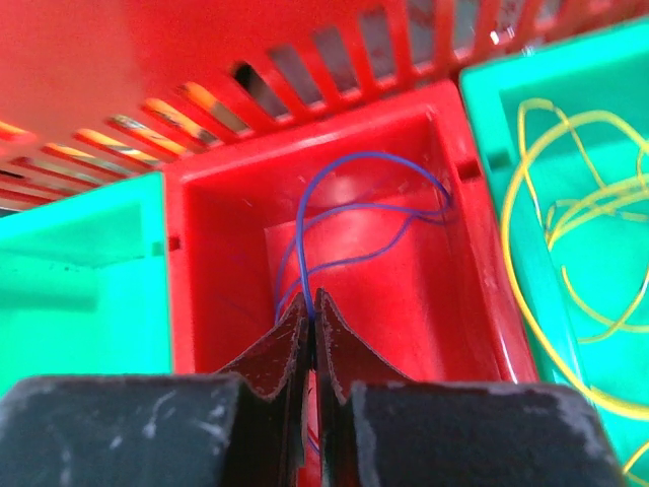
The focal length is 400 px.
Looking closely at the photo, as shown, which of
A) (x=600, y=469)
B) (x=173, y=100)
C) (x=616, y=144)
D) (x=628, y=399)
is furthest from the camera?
(x=616, y=144)

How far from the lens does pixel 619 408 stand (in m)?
0.10

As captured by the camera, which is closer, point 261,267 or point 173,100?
point 173,100

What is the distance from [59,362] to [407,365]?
0.19 meters

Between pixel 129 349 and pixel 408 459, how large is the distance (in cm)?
25.0

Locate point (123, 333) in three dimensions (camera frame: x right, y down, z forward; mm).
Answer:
(-125, 54, 245)

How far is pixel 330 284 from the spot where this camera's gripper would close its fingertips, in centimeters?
6.4

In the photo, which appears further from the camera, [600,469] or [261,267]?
[261,267]

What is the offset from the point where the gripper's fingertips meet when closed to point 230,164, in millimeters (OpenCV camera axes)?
(-33, -52, 7)

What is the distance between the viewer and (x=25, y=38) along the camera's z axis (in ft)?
0.32

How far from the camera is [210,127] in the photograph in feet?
0.50

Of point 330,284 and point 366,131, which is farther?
point 330,284

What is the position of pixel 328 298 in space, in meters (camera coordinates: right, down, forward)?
(0.001, 0.018, 0.135)

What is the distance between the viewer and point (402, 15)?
119 mm

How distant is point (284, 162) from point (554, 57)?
0.10m

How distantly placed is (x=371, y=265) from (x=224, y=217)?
79 mm

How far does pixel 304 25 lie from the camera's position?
4.57 inches

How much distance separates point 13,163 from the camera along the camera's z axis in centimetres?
15.1

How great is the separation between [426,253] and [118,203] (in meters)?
0.15

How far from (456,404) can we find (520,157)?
0.12 m

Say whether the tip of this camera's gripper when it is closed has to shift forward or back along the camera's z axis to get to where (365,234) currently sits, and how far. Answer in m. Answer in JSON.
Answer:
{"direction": "forward", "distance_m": 0.064}

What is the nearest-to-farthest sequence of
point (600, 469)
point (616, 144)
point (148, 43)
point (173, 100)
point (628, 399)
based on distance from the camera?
point (600, 469), point (148, 43), point (173, 100), point (628, 399), point (616, 144)

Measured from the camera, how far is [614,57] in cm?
12.5

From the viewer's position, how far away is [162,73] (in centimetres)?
12.2

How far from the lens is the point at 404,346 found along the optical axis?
0.20 m

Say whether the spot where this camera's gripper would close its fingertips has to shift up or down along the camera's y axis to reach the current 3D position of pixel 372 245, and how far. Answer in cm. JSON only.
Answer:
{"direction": "up", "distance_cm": 2.1}

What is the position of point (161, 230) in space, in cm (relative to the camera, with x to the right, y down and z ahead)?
(-6.6, -0.7, 16.1)
